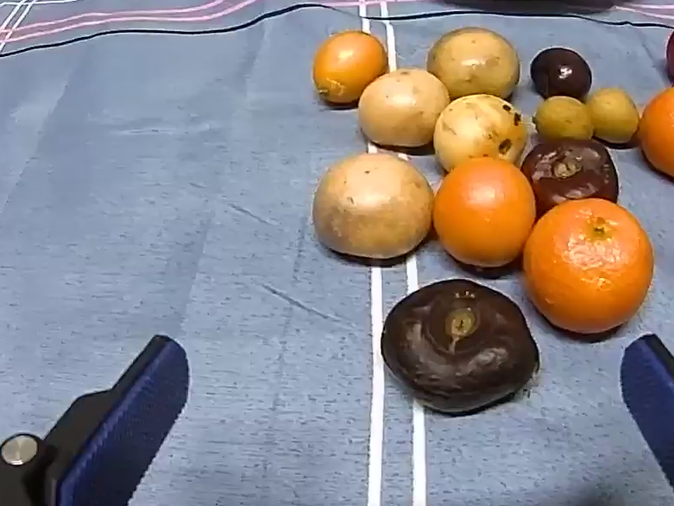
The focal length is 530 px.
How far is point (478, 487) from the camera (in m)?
0.139
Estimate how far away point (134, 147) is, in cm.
24.6
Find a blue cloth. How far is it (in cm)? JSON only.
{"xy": [45, 210], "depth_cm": 22.0}
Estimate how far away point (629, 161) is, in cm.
23.2
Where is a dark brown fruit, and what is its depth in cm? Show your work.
Pixel: (456, 338)
Endpoints: (394, 375), (522, 315)
Size in pixels = sqrt((522 - 394)^2 + (375 - 315)^2) = 141 px
Real size: about 4.4 cm
Depth = focal length * real size / size in pixels = 530 * 4.4 / 141 = 16.5 cm
